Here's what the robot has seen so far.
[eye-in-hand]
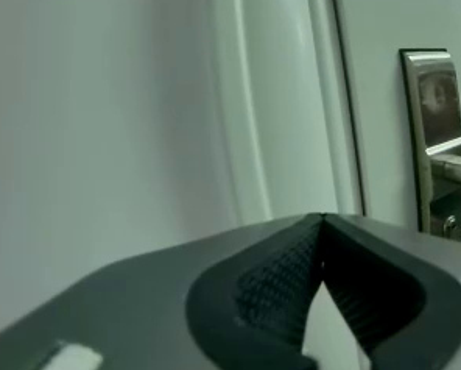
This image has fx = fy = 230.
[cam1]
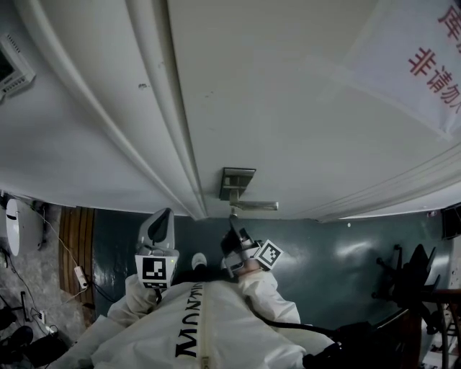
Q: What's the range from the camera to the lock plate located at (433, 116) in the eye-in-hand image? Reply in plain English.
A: Roughly 15.6 cm.
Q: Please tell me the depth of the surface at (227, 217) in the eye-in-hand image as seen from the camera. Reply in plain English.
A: About 18.5 cm.
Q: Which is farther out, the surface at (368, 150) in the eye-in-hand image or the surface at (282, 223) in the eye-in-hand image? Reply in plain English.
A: The surface at (368, 150) in the eye-in-hand image sits farther back.
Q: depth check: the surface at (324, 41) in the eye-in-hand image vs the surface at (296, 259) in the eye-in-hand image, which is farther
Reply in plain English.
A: It would be the surface at (324, 41) in the eye-in-hand image.
